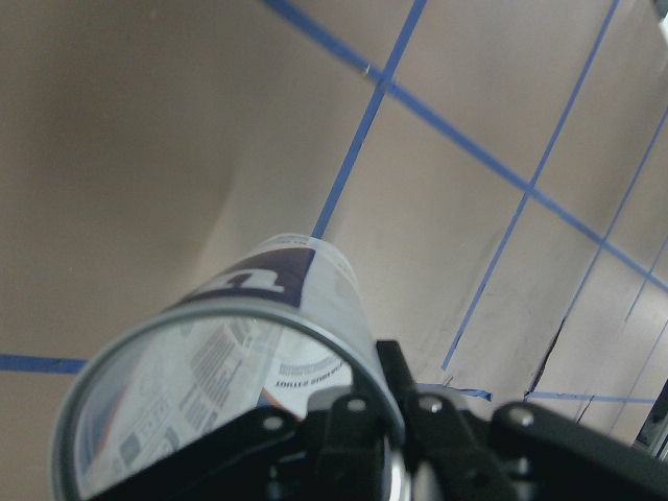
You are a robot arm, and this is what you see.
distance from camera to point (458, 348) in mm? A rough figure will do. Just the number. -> 513
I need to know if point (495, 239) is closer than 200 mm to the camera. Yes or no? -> no
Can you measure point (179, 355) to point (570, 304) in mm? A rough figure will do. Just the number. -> 579
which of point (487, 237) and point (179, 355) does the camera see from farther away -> point (487, 237)
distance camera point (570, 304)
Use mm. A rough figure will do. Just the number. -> 641
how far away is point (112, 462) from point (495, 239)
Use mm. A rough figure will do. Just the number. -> 402
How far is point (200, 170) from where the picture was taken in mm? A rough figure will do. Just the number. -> 269
